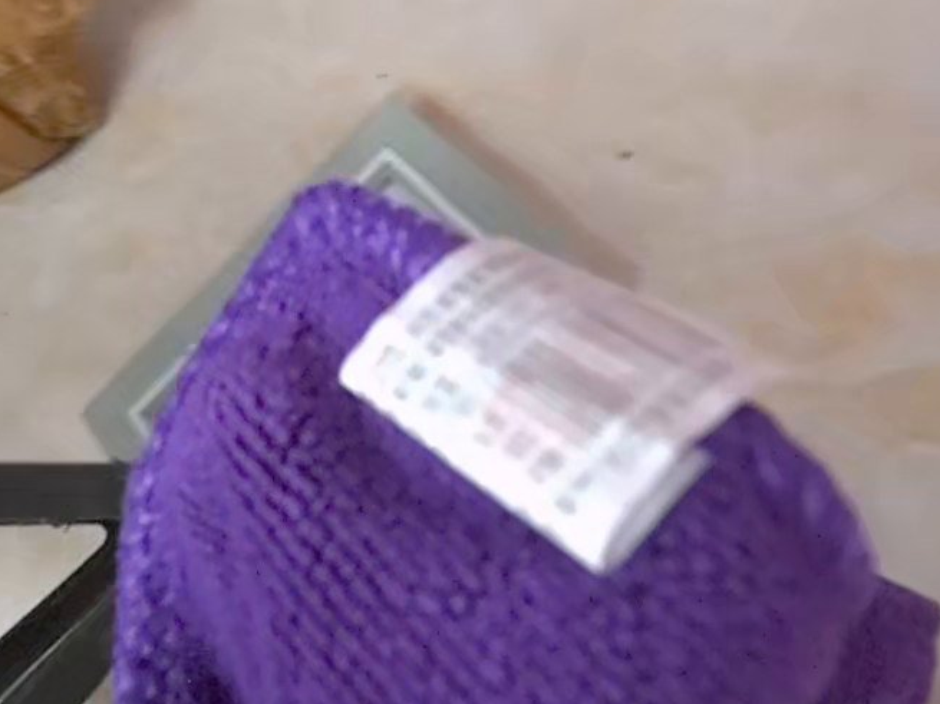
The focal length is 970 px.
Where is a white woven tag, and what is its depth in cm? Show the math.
Location: (564, 392)
Edge pixels: (419, 279), (694, 481)
Apparent size = √((694 − 419)² + (481 − 279)²) = 341 px
Physical size ≈ 2.3 cm
Depth = focal length × physical size / apparent size = 970 × 2.3 / 341 = 6.5 cm
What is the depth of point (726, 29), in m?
0.409
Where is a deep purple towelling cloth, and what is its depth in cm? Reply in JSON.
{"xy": [478, 684], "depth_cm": 6.1}
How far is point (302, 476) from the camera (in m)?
0.071
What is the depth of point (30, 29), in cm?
46.8
